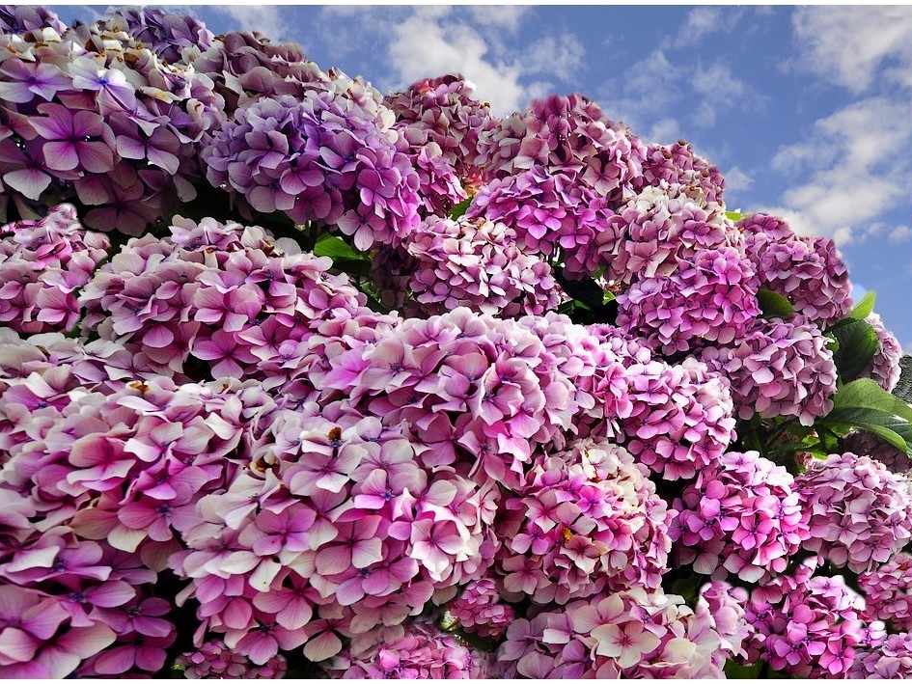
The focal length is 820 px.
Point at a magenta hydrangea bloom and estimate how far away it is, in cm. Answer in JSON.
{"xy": [460, 390], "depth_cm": 56.7}
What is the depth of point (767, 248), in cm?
100.4
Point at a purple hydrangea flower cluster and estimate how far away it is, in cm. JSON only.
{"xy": [318, 166], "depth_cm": 74.9}
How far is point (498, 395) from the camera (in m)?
0.572
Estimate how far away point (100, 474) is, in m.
0.514
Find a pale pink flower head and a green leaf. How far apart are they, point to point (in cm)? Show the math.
Pale pink flower head: at (856, 510), depth ≈ 83.9 cm
Green leaf: at (882, 418), depth ≈ 94.8 cm
Gap across the image ≈ 11.0 cm
Depth gap = 94.8 - 83.9 = 10.9 cm
Total distance = √(gap across the image² + depth gap²) = √(11.0² + 10.9²) = 15.5 cm
